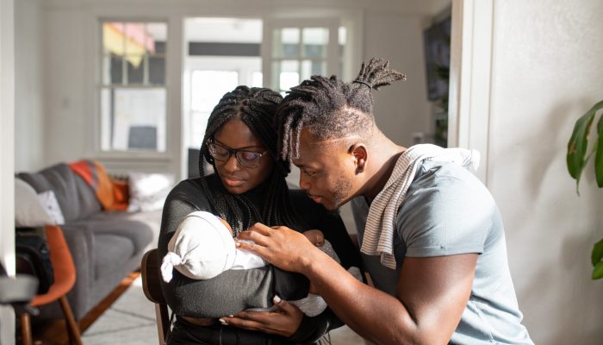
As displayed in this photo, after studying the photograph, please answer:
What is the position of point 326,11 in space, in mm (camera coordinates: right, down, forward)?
(300, -1897, 6965)

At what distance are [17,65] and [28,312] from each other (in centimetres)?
650

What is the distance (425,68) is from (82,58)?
4.01 metres

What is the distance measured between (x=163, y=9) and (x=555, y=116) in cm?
565

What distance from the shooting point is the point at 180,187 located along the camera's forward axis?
150cm

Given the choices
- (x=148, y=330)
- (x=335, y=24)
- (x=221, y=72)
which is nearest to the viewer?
(x=148, y=330)

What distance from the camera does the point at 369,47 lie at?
23.0 feet

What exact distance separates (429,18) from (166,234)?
6.14 m

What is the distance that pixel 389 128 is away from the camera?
7.06 meters

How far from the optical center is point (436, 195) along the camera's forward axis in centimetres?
121

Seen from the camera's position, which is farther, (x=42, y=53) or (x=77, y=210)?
(x=42, y=53)

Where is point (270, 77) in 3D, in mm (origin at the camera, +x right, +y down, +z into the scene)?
(-348, -1082, 6707)

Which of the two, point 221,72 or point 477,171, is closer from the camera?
point 477,171

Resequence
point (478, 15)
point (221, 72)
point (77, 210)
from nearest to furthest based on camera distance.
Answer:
point (478, 15)
point (77, 210)
point (221, 72)

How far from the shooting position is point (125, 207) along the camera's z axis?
6094 mm

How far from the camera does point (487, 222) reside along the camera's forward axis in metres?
1.24

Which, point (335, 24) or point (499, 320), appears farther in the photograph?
point (335, 24)

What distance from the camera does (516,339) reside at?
1.34 meters

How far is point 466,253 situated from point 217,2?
622 centimetres

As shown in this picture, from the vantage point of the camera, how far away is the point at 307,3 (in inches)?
273

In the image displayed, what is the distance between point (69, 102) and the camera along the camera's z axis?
276 inches

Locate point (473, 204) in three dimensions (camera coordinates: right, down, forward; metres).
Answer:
(0.36, 0.07, 1.23)

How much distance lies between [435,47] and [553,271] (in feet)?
14.4
